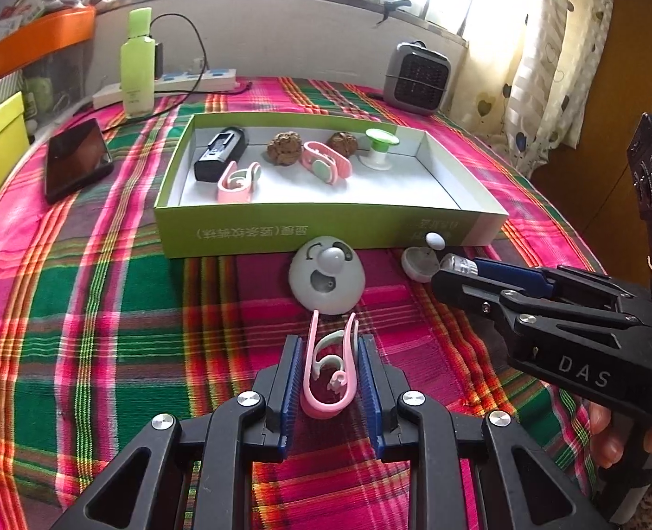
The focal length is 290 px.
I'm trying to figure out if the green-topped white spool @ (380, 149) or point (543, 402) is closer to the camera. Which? point (543, 402)
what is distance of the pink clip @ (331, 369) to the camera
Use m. 0.120 metres
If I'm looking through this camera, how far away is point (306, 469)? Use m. 0.093 metres
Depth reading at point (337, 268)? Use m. 0.140 metres
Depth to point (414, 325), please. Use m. 0.151 metres
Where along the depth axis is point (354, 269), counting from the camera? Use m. 0.146 metres
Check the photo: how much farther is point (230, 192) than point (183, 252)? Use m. 0.022 metres
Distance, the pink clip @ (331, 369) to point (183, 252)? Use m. 0.100 metres
